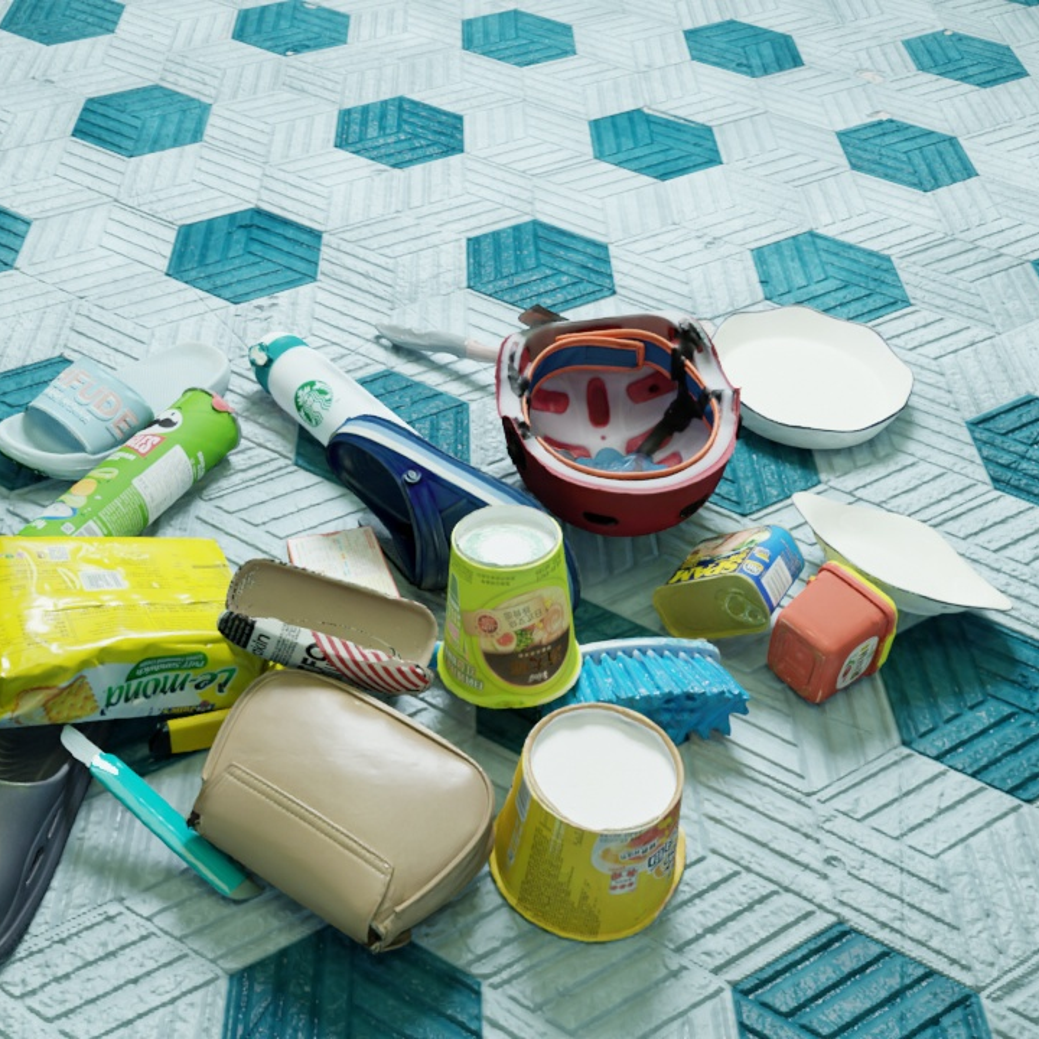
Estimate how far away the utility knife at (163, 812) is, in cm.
92.0
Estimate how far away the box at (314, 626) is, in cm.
97.6
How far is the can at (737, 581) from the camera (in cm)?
109.0
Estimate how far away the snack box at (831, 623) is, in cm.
105.7
